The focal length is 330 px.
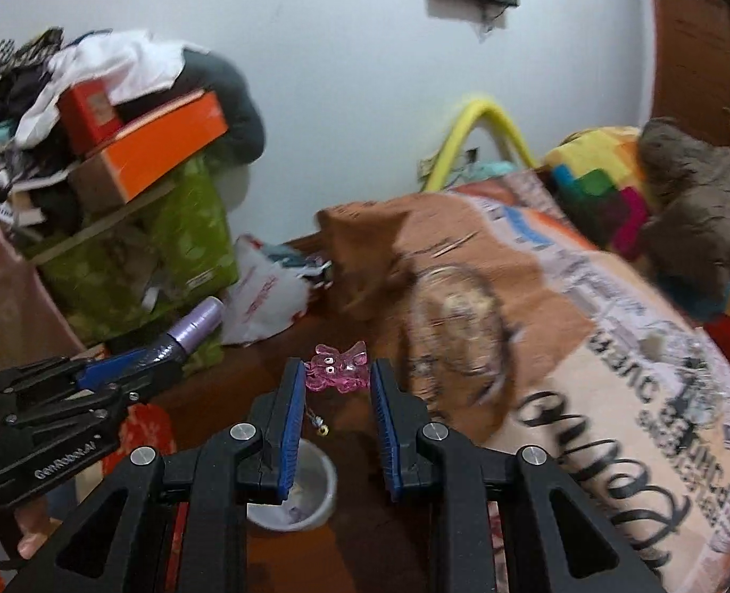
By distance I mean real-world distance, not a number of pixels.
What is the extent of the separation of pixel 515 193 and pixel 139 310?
0.861 metres

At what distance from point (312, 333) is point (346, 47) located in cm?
92.8

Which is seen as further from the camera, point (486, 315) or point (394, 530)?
point (394, 530)

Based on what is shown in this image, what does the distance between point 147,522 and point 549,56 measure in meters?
1.862

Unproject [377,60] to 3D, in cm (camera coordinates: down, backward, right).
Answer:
(-78.3, -89.2, 6.2)

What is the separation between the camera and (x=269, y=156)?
0.968m

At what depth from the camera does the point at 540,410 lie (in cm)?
29.5

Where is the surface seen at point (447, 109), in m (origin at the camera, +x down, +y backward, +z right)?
(-0.724, -1.108, 0.340)

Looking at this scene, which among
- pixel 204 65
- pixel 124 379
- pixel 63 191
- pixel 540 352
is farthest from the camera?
pixel 204 65

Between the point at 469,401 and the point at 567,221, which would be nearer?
the point at 469,401

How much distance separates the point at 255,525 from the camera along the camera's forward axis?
1.897ft

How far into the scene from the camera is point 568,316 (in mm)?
366

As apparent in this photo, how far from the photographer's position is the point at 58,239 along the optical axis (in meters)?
0.398

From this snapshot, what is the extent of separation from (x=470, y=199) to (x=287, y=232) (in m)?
0.829

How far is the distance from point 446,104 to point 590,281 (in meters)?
0.989

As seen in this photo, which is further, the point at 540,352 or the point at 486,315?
the point at 486,315

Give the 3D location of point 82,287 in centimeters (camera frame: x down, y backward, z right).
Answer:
(-1.5, -48.0, -56.7)

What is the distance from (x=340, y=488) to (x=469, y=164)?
1315 mm

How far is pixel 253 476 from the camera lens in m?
0.069

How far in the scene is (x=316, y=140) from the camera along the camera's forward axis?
100.2 cm

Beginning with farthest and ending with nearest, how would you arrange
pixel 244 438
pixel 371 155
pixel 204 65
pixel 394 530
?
pixel 371 155
pixel 394 530
pixel 204 65
pixel 244 438

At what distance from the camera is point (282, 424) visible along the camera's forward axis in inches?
3.47

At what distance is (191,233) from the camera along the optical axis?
55.7 cm
